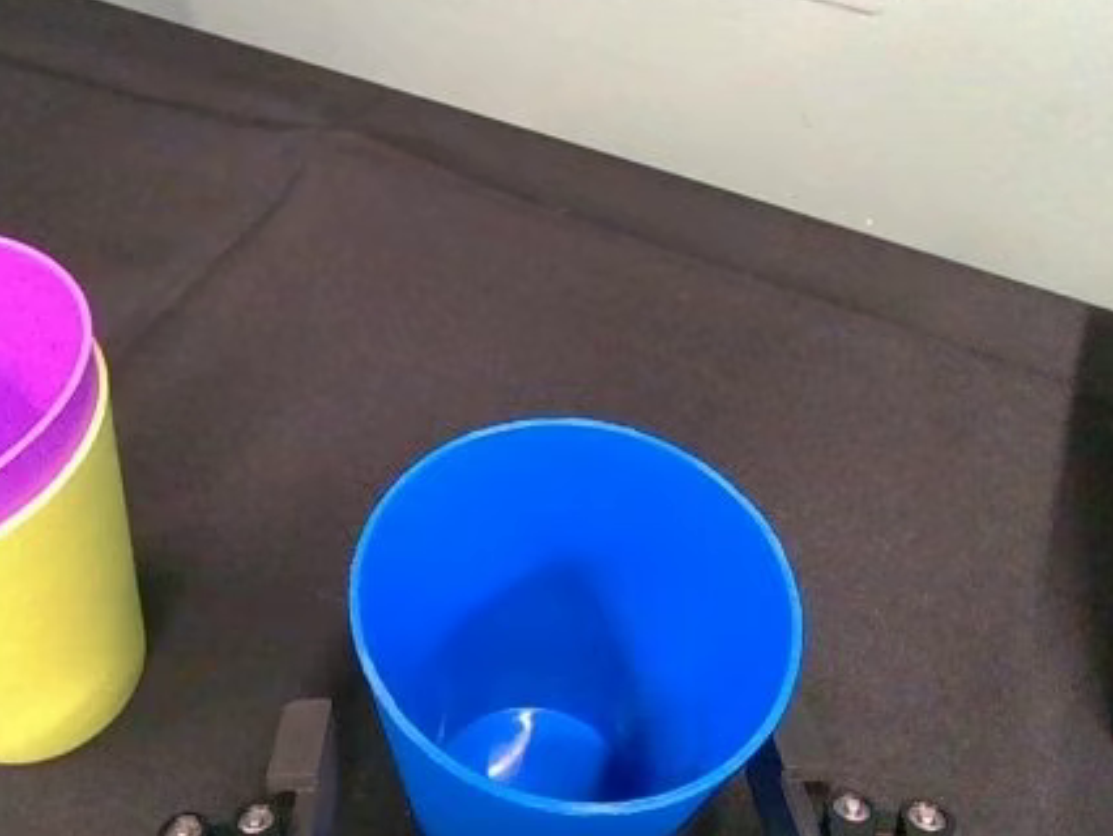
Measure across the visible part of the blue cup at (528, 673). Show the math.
Physical size ≈ 6.0 cm
Endpoints: (385, 724), (792, 582)
Size in the image = √((792 − 385)² + (724 − 582)²) = 431 px
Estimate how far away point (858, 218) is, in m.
0.620
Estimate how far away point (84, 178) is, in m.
0.340
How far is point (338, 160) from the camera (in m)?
0.351
